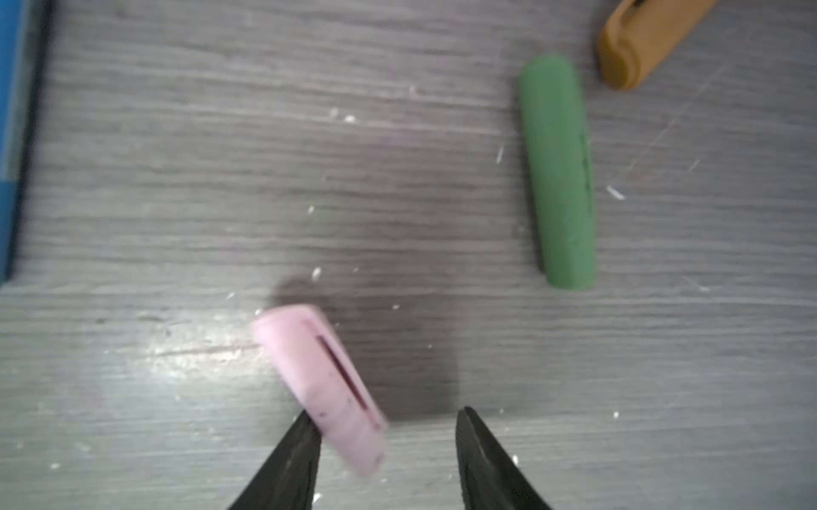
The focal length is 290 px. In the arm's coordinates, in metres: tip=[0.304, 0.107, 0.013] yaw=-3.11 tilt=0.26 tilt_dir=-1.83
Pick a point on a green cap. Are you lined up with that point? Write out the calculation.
Green cap: pixel (559, 171)
Going straight down, the gripper lands at: (394, 411)
Error right in the picture ≈ 0.042 m
Error up in the picture ≈ 0.075 m
Picture right, in the arm's axes = (cos(yaw), sin(yaw)) = (cos(-3.11), sin(-3.11)) = (-1.000, -0.032)
Picture up, in the arm's axes = (-sin(yaw), cos(yaw)) = (0.032, -1.000)
Move = error right * picture right + error up * picture up = 0.042 * (-1.000, -0.032) + 0.075 * (0.032, -1.000) = (-0.040, -0.076) m
Target = tip + move = (0.304, 0.107) + (-0.040, -0.076) = (0.264, 0.031) m
Length of the move = sqrt((-0.040)^2 + (-0.076)^2) = 0.086 m
Lined up (within 0.02 m)? 0.086 >= 0.02, so no
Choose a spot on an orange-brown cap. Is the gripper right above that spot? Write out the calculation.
Orange-brown cap: pixel (640, 40)
Going straight down, the gripper lands at: (394, 411)
Error right in the picture ≈ 0.058 m
Error up in the picture ≈ 0.103 m
Picture right, in the arm's axes = (cos(yaw), sin(yaw)) = (cos(-3.11), sin(-3.11)) = (-1.000, -0.032)
Picture up, in the arm's axes = (-sin(yaw), cos(yaw)) = (0.032, -1.000)
Move = error right * picture right + error up * picture up = 0.058 * (-1.000, -0.032) + 0.103 * (0.032, -1.000) = (-0.055, -0.105) m
Target = tip + move = (0.304, 0.107) + (-0.055, -0.105) = (0.249, 0.002) m
Length of the move = sqrt((-0.055)^2 + (-0.105)^2) = 0.119 m
Lined up (within 0.02 m)? 0.119 >= 0.02, so no
